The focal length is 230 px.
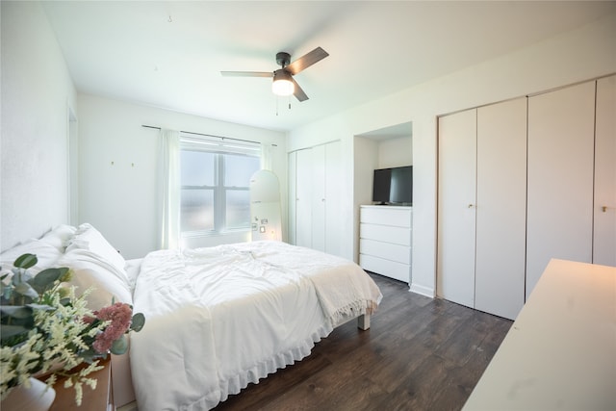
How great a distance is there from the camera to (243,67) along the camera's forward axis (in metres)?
2.45

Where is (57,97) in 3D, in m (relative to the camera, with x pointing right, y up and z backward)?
(-2.19, 0.94, -2.04)

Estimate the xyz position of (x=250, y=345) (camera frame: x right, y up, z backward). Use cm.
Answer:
(-33, -80, -133)

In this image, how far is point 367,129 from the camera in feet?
11.1

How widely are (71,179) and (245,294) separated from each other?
295 cm

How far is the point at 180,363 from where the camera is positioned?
1104 millimetres

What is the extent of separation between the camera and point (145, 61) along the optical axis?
231cm

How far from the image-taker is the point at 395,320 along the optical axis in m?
2.26

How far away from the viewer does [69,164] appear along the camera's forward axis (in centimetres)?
269

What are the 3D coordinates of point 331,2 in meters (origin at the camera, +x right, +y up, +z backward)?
(0.17, 1.42, -1.63)

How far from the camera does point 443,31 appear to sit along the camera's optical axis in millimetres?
1892

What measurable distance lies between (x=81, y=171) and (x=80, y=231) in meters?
1.78

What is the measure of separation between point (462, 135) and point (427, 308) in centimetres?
192

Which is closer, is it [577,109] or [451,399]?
[451,399]

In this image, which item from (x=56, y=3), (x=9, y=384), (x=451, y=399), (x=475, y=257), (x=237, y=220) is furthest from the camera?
(x=237, y=220)

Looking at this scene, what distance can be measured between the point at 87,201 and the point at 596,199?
5.33 meters

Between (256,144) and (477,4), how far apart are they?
364 cm

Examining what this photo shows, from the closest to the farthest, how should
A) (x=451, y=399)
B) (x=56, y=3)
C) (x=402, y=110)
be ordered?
(x=451, y=399)
(x=56, y=3)
(x=402, y=110)

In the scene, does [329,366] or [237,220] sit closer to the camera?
[329,366]

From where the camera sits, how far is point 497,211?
7.66 ft

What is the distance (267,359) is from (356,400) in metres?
0.57

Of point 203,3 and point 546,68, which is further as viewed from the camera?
point 546,68

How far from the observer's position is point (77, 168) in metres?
2.97
